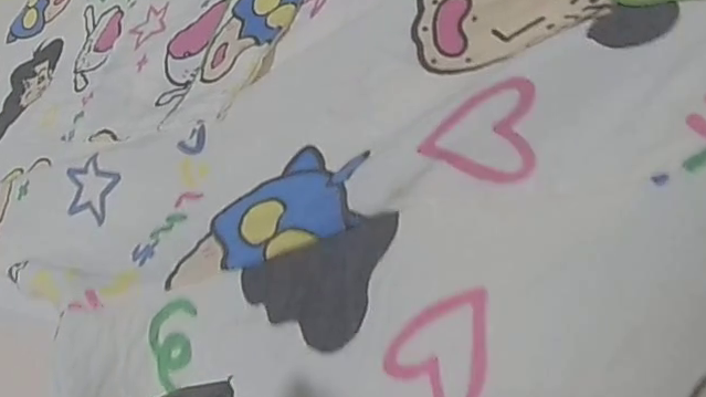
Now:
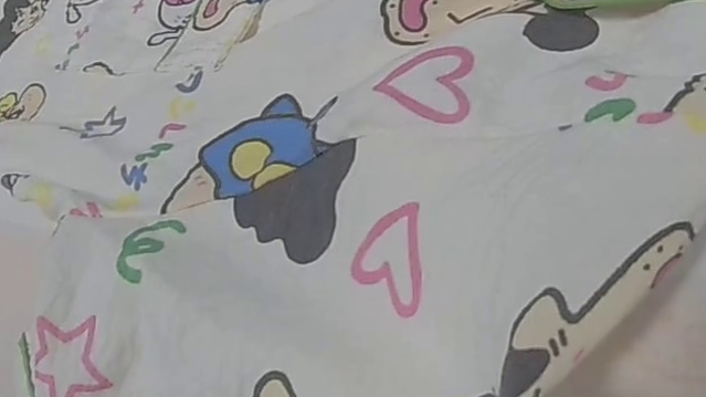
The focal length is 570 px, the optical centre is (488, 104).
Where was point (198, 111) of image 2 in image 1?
[212, 176]
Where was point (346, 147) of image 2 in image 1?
[386, 221]
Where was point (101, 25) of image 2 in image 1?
[106, 89]
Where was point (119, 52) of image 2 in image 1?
[125, 116]
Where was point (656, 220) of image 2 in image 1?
out of view
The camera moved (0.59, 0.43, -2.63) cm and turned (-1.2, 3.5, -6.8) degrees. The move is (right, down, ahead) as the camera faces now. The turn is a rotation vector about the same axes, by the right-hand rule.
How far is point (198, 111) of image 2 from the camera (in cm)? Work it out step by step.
In image 1: (212, 176)
Lens distortion: too large to triangulate
Depth by eye ≈ 15.7 cm
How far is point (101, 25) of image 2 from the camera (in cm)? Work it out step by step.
In image 1: (106, 89)
Lens distortion: too large to triangulate
Depth by eye ≈ 21.7 cm
